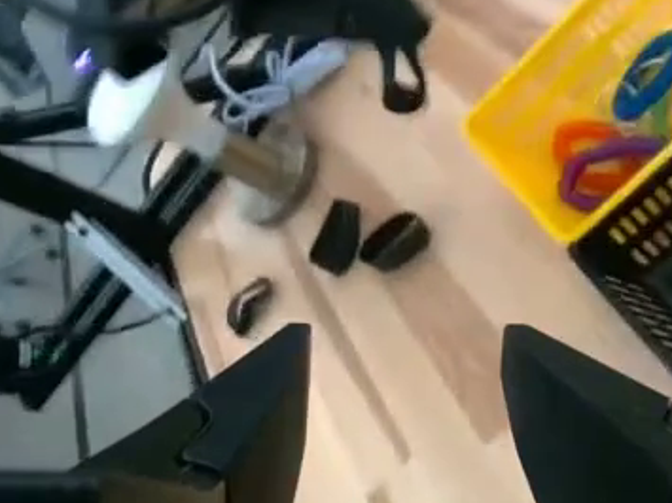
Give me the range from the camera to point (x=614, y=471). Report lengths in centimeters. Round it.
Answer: 7 cm
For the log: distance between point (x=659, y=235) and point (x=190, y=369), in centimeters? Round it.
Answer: 42 cm
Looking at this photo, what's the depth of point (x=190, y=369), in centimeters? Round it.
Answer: 58 cm
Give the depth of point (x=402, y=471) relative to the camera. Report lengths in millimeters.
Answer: 383 mm
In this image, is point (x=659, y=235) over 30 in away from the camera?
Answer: no
